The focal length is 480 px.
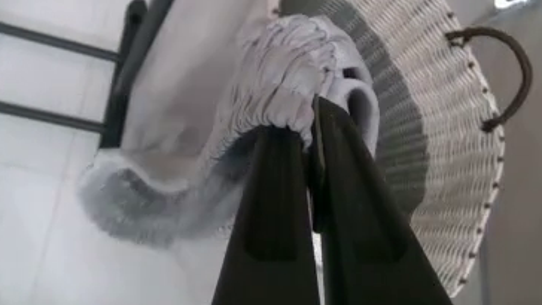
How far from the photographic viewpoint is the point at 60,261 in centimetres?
81.3

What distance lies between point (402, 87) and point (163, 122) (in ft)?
1.476

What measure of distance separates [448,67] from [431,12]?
3.29 inches

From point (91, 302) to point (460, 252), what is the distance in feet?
1.930

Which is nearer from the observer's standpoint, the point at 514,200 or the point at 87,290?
the point at 87,290

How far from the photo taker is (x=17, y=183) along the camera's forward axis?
0.811 metres

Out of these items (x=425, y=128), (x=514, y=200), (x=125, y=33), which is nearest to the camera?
(x=425, y=128)

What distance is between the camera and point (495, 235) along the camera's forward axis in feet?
3.802

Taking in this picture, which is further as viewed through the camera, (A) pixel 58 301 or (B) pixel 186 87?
(B) pixel 186 87

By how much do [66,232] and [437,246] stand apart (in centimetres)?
59.4

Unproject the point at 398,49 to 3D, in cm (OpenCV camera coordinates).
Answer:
(20.2, -16.5, 77.2)

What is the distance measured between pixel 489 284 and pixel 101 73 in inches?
38.44

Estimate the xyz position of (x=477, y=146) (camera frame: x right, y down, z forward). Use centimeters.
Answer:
(28.6, -0.9, 68.0)

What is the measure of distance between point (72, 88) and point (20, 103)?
0.091 m

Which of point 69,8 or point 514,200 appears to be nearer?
point 69,8

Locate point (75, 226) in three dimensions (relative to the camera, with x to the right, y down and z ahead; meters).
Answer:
(-0.337, 0.127, 0.834)

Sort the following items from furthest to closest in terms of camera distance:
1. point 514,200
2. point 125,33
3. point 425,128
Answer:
point 514,200 > point 125,33 > point 425,128

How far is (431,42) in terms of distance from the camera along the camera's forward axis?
28.03 inches

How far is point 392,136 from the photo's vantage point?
85.4 cm

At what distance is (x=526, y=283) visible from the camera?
1079mm

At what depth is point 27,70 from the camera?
2.782ft

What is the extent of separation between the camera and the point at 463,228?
24.96 inches

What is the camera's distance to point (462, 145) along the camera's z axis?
70.8 cm
